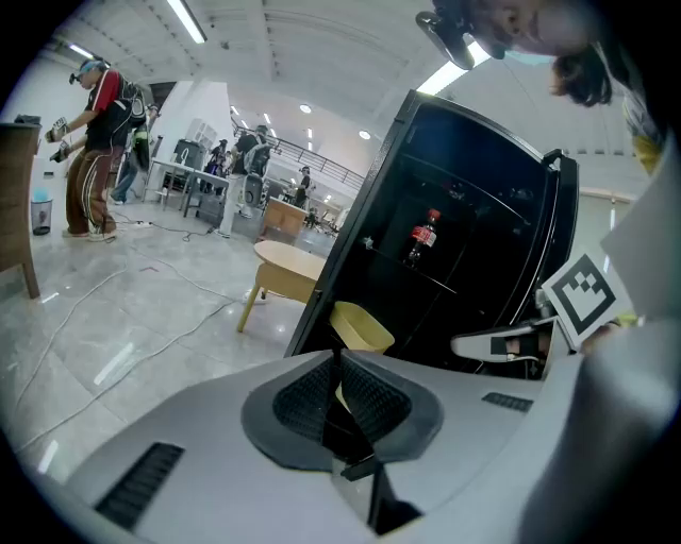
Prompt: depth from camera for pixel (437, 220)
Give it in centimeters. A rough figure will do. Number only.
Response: 34

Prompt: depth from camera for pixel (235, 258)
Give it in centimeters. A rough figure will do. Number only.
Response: 153

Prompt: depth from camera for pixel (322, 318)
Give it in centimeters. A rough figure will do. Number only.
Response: 35

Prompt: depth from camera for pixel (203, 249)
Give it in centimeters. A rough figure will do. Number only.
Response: 136

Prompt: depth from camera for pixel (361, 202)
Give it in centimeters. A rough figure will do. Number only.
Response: 27

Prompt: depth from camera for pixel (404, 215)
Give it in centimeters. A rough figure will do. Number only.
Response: 37

